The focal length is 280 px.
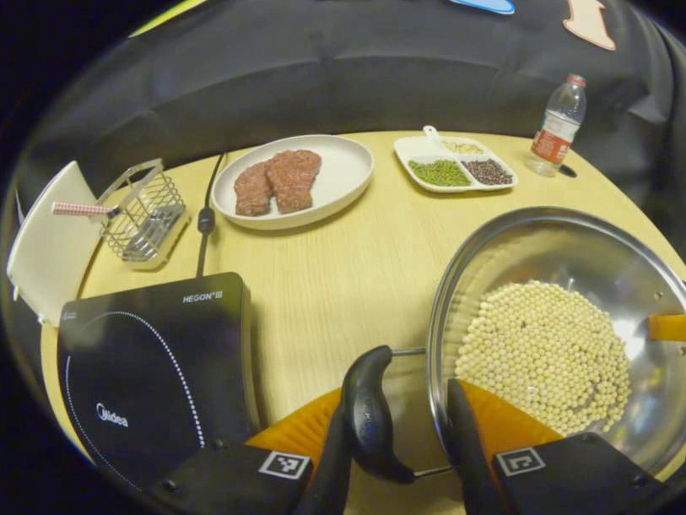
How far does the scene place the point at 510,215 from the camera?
0.172 meters

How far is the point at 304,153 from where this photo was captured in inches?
14.70

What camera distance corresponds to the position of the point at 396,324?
21.6 cm

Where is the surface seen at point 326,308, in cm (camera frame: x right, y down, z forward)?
(-1.6, 5.0, 23.2)

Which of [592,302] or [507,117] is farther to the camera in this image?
[507,117]

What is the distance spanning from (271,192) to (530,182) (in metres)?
0.391

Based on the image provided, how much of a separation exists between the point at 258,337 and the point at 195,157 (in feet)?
1.445

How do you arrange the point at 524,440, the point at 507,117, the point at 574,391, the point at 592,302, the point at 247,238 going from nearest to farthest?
the point at 524,440 → the point at 574,391 → the point at 592,302 → the point at 247,238 → the point at 507,117

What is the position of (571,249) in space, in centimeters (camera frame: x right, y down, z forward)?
(20.7, -1.1, 18.2)

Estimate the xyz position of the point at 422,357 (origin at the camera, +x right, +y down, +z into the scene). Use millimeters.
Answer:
(60, 90, 192)

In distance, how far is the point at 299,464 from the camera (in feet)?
0.205

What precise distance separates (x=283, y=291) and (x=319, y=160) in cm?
23.3

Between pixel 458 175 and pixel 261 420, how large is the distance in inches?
15.38

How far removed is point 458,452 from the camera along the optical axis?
69mm

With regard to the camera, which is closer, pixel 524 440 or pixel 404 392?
pixel 524 440

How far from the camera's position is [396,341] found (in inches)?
8.09

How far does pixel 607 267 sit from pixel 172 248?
493 mm

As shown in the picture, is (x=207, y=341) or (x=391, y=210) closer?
(x=207, y=341)

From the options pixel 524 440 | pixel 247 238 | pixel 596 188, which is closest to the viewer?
pixel 524 440

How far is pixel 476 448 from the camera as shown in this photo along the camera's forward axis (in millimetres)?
63

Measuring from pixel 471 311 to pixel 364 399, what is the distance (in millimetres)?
118

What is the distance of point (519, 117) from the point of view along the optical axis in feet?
1.370

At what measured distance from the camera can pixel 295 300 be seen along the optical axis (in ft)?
0.787
